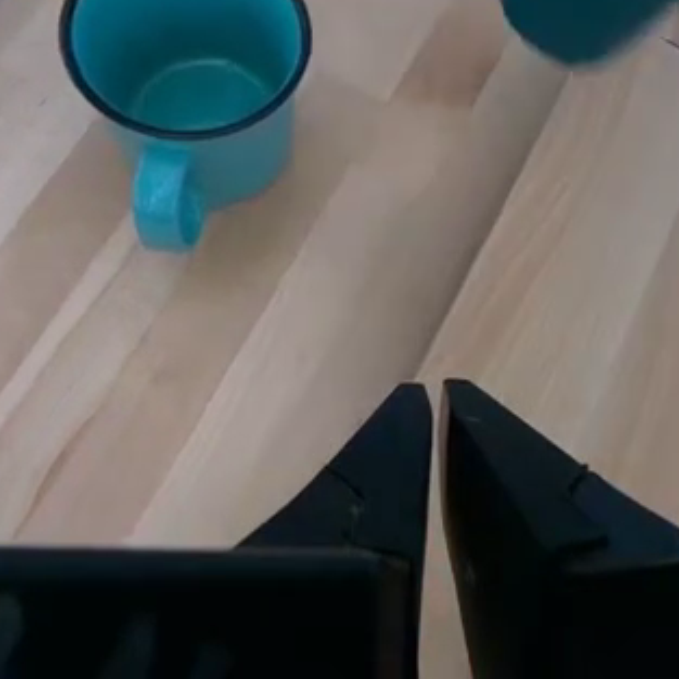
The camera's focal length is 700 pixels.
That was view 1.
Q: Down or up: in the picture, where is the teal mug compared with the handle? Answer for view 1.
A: up
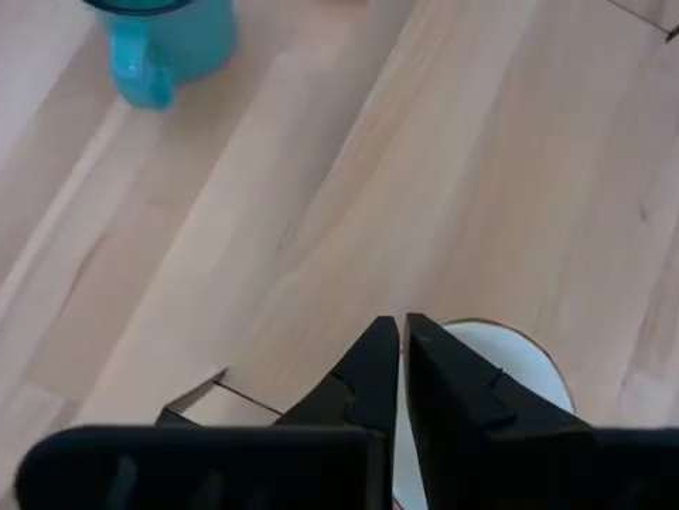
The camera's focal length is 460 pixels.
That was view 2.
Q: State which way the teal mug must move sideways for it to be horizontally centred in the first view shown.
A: right
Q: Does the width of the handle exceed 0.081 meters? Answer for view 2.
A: No.
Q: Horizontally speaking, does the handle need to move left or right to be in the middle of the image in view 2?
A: right
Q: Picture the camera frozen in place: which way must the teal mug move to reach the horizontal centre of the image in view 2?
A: right
